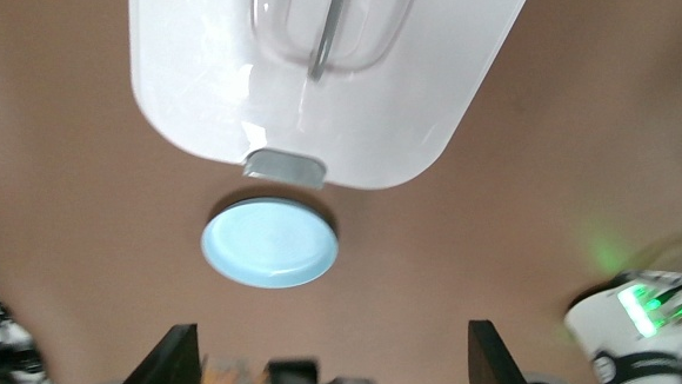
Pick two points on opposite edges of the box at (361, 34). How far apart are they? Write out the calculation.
Real size ≈ 24.9 cm
Edges: (129, 34), (507, 34)
Size in the image = 507 - 129 = 378 px
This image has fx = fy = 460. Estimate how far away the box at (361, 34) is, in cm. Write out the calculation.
Depth = focal length * real size / size in the image = 460 * 24.9 / 378 = 30.3 cm
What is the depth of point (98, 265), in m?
0.69
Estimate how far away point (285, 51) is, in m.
0.31
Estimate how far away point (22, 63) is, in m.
0.46
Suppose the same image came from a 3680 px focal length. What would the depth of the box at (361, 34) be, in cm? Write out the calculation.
Depth = focal length * real size / size in the image = 3680 * 24.9 / 378 = 242.4 cm
